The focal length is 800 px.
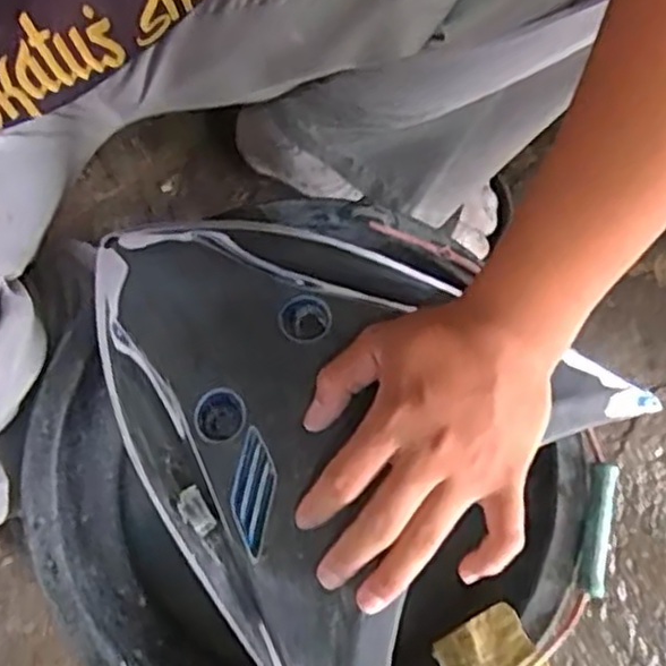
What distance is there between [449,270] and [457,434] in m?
0.133

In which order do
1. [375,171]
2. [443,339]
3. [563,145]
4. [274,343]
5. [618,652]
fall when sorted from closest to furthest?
1. [563,145]
2. [443,339]
3. [274,343]
4. [375,171]
5. [618,652]

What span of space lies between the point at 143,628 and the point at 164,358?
0.173m

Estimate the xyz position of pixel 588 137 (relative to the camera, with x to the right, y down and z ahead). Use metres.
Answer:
(0.114, -0.087, 0.354)

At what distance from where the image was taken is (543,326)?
39.8 centimetres

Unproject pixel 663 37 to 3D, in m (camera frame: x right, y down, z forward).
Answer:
(0.128, -0.115, 0.306)

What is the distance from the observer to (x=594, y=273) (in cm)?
37.5

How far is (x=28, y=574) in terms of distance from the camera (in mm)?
715

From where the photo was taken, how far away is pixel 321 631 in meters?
0.422

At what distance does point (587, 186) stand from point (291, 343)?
18.3 cm

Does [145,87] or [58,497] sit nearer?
[58,497]

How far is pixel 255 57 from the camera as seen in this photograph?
0.496 meters

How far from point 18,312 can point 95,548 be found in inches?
6.19

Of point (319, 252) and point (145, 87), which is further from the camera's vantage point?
point (145, 87)

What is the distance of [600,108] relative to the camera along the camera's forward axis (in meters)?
0.345

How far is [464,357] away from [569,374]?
0.095 meters

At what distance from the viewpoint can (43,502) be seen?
46.4cm

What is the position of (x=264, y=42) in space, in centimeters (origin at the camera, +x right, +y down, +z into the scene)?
(-4.2, -17.7, 47.9)

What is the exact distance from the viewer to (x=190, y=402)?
1.483 feet

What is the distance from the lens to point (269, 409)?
44.2 centimetres

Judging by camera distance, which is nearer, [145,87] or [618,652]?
[145,87]

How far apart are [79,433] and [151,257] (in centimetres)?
12.1

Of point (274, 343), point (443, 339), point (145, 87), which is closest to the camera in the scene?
point (443, 339)
